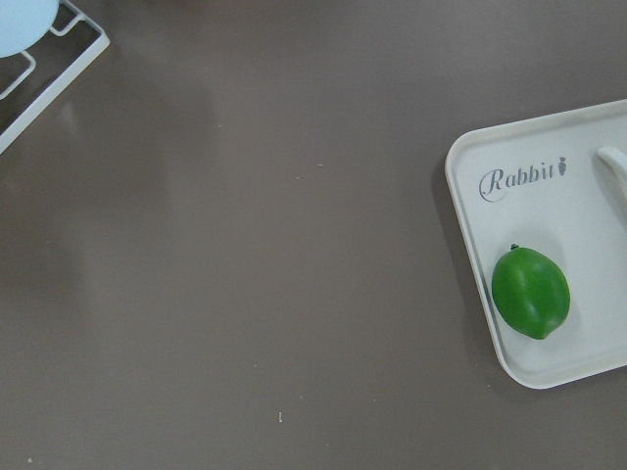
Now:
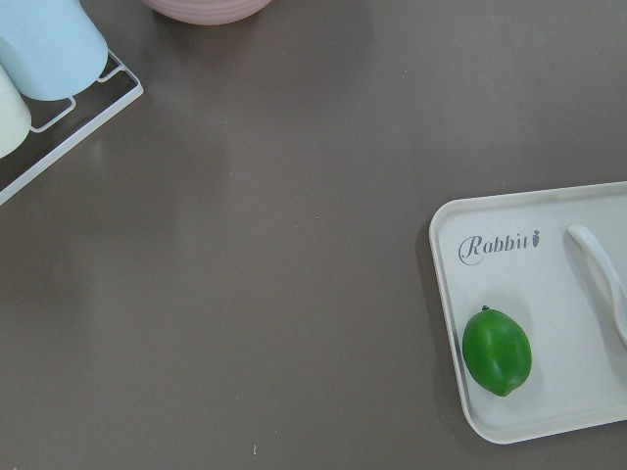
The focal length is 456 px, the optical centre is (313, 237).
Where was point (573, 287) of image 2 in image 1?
[606, 215]
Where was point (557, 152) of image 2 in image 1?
[579, 68]
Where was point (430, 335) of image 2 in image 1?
[456, 281]
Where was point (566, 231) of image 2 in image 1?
[596, 155]
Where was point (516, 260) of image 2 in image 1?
[543, 192]
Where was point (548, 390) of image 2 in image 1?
[586, 328]
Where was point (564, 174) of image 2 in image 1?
[588, 93]
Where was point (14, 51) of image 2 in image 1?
out of view
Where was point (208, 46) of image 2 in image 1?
out of view
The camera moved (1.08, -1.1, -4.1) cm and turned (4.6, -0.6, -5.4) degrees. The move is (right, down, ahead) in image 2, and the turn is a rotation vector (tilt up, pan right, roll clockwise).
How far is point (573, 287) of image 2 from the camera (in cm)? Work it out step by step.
Same point in image 1: (606, 215)
Lens distortion: small
With the camera's turn undone = (606, 215) rotated by (-4.6, 0.6, 5.4) degrees = (612, 280)
Shift in x = 612 − 573 = 39 px
Pixels from centre = 612 − 313 = 299 px
Depth = (focal length × move right − pixels from centre × move ahead) / shift = (456 × 1.08 − 299 × (-4.1)) / 39 = (492.48 − (-1225.9)) / 39 = 1718.38 / 39 = 44.1 cm
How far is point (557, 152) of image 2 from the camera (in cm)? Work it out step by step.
Same point in image 1: (579, 68)
Lens distortion: small
With the camera's turn undone = (579, 68) rotated by (-4.6, 0.6, 5.4) degrees = (592, 133)
Shift in x = 592 − 557 = 35 px
Pixels from centre = 592 − 313 = 279 px
Depth = (focal length × move right − pixels from centre × move ahead) / shift = (456 × 1.08 − 279 × (-4.1)) / 35 = (492.48 − (-1143.9)) / 35 = 1636.38 / 35 = 46.8 cm
